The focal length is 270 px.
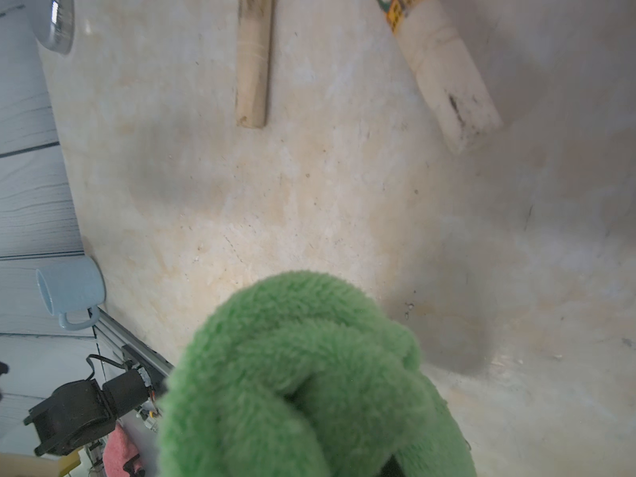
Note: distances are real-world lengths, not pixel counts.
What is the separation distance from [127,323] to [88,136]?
1.069 feet

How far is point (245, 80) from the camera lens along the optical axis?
19.6 cm

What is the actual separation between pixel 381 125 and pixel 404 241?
68mm

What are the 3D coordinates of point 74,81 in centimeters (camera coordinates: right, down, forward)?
(-38.6, -23.1, 42.1)

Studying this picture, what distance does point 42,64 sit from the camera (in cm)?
48.8

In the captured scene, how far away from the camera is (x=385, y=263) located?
0.183 metres

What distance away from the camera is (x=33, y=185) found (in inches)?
20.41

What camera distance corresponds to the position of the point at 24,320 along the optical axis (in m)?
0.528

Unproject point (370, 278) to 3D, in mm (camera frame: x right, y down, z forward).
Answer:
(37, 27, 191)

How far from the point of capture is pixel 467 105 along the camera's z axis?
4.94 inches

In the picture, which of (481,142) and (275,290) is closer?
(275,290)

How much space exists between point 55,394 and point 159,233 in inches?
10.84

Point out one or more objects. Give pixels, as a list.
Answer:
- rag (293, 372)

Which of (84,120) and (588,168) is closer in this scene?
(588,168)

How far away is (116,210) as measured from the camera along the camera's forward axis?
16.86 inches

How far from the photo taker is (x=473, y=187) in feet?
0.482

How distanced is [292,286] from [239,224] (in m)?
0.209

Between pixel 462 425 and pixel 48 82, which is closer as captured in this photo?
pixel 462 425
